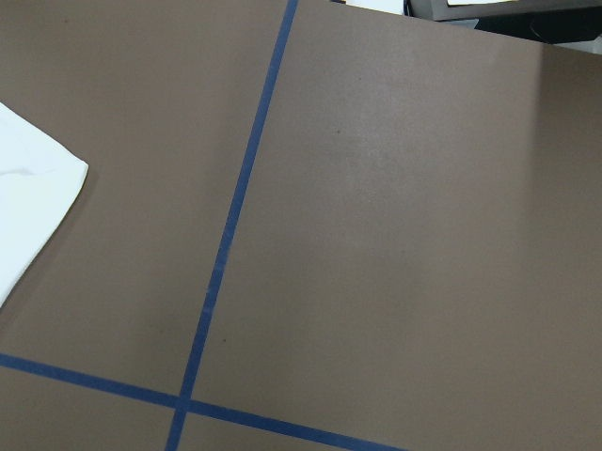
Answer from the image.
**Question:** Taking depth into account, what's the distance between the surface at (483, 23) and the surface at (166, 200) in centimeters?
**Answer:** 39.8 cm.

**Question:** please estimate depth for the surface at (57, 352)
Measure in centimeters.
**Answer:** 36.8 cm.

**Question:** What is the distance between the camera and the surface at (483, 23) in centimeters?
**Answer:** 49.0 cm.

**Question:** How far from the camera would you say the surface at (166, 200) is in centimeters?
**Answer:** 39.7 cm.

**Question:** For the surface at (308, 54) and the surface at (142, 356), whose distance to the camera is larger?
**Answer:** The surface at (308, 54).

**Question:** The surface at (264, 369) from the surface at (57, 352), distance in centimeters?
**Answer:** 17.6 cm.

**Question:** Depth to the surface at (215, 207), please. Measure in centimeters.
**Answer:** 39.5 cm.

